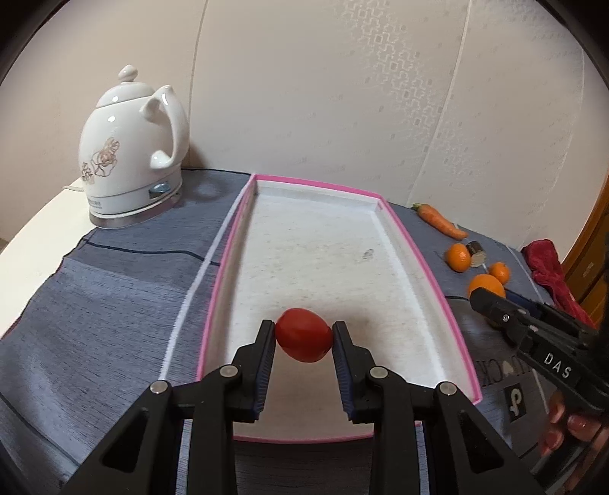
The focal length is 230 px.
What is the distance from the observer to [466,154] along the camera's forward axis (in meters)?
0.303

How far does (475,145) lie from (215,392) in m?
0.477

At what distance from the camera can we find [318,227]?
0.921 feet

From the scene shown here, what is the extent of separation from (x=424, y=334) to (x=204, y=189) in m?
0.333

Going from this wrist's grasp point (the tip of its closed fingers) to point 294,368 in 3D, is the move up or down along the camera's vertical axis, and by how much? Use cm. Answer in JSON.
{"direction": "down", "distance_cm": 3.6}

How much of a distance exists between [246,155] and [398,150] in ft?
0.812

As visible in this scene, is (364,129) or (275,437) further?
(364,129)

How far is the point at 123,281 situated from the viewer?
16.0 cm

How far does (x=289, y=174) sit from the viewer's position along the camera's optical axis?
364mm

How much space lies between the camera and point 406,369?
0.524 feet

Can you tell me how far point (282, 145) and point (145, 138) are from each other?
0.687ft

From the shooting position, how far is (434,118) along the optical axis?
0.275 metres

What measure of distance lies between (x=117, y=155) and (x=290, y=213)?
0.743 ft

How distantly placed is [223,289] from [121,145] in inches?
7.70

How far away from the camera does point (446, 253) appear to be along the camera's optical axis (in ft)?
0.938

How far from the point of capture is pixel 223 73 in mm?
247

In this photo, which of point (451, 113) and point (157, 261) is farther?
point (451, 113)

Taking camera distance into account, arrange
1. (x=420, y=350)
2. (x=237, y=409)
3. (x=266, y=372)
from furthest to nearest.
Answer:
(x=420, y=350), (x=266, y=372), (x=237, y=409)

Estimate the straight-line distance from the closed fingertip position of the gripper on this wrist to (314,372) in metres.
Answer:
0.045

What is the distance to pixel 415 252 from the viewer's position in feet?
0.767

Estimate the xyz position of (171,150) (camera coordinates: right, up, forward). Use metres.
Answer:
(-0.153, 0.134, 0.218)

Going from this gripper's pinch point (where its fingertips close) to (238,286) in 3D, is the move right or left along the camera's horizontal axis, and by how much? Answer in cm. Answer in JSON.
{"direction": "left", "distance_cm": 5.3}

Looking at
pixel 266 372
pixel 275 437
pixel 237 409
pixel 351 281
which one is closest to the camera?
pixel 237 409

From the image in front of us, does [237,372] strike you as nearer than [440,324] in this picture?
Yes

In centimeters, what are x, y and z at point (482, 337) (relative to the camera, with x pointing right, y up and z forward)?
(20.2, -8.1, 19.6)

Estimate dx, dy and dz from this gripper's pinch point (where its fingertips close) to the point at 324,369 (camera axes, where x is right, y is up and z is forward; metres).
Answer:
(0.016, -0.038, 0.022)

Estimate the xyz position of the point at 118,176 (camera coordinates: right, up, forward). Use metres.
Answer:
(-0.202, 0.098, 0.183)
